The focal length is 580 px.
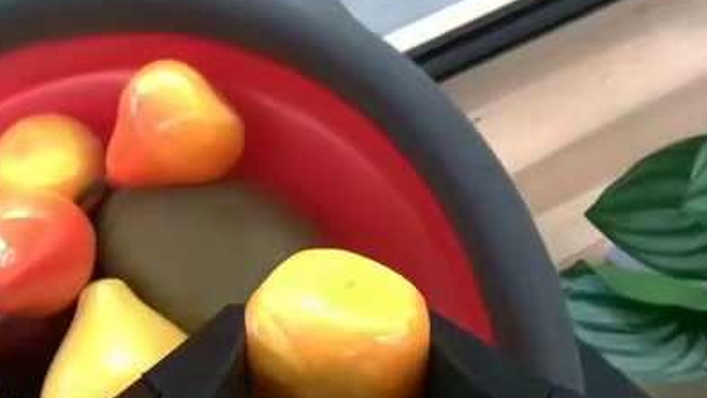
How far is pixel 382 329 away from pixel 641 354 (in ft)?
0.585

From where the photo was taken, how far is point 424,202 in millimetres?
132

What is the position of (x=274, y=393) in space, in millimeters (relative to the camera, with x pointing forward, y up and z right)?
(85, -30, -12)

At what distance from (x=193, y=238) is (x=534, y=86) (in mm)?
276

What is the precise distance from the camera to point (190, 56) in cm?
14.3

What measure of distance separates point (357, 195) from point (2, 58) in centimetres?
9.7

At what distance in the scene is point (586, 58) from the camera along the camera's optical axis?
1.210 ft

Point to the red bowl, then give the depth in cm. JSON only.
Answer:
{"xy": [452, 275], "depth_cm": 13.0}

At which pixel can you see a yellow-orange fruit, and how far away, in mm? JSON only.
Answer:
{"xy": [338, 343], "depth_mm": 83}

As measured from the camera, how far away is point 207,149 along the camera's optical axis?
13.6 cm

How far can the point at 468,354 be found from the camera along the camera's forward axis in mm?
86

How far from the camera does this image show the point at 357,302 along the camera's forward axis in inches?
3.39

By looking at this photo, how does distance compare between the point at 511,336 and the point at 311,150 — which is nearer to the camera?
the point at 511,336

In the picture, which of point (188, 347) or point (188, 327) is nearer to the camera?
point (188, 347)

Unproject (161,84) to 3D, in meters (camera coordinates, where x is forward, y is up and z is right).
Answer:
(0.133, 0.027, -0.045)

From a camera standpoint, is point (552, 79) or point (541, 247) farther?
point (552, 79)

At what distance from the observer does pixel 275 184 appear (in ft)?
0.501

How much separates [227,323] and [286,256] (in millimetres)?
51

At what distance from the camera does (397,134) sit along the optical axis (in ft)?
0.423
